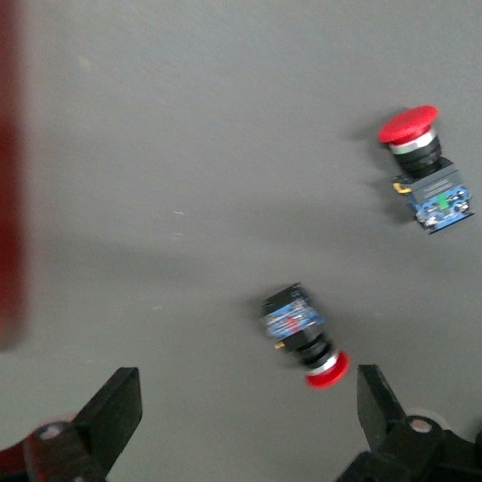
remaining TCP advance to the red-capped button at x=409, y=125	8.3 cm
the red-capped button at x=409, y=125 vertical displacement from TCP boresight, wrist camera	up by 12.8 cm
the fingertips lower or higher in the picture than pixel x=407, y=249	lower
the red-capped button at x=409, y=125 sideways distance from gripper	right by 9.1 cm
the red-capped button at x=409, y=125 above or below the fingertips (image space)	above
